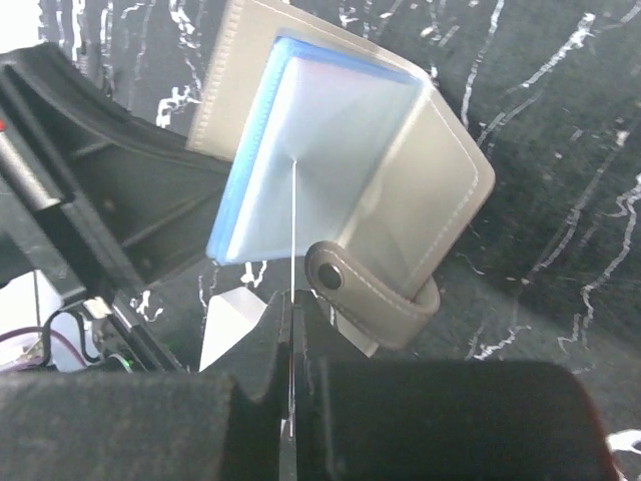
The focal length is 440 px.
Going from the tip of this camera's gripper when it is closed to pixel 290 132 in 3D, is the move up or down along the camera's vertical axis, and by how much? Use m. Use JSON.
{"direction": "up", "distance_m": 0.054}

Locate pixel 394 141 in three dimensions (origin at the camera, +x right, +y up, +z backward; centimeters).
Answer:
(2.6, 3.5, -15.5)

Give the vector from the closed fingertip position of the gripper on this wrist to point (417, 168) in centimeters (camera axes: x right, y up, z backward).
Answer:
(4.2, 4.5, -0.2)

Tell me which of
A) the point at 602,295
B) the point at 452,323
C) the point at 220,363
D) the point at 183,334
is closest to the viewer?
the point at 220,363

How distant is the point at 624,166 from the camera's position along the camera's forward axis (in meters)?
0.14

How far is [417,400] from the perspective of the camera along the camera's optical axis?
0.03 meters

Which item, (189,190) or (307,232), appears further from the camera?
(189,190)

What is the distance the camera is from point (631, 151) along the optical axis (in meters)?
0.14

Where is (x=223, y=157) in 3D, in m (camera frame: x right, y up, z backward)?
(-0.043, 0.036, -0.189)

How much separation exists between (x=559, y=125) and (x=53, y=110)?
17.7cm

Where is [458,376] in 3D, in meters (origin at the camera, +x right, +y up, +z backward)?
(0.011, -0.010, -0.034)

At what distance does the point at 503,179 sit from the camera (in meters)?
0.17

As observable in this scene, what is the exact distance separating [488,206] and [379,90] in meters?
0.07

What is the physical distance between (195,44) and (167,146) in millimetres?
127

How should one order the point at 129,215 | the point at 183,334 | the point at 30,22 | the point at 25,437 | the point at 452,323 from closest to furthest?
the point at 25,437 < the point at 129,215 < the point at 452,323 < the point at 183,334 < the point at 30,22

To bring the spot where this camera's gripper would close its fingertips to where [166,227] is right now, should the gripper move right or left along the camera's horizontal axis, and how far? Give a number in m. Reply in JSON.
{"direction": "left", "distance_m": 0.057}

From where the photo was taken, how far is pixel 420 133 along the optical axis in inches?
5.91

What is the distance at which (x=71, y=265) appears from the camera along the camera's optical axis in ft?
0.52

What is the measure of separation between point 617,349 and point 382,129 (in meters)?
0.11

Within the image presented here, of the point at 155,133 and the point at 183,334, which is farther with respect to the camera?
the point at 183,334

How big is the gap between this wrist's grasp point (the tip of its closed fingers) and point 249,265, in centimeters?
13.7

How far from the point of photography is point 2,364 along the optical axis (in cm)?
60.7

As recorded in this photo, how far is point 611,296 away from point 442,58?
107mm

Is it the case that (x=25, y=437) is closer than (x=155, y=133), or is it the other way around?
(x=25, y=437)

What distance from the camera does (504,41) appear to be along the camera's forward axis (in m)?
0.16

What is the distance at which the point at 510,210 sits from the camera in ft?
0.55

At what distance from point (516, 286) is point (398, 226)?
57 millimetres
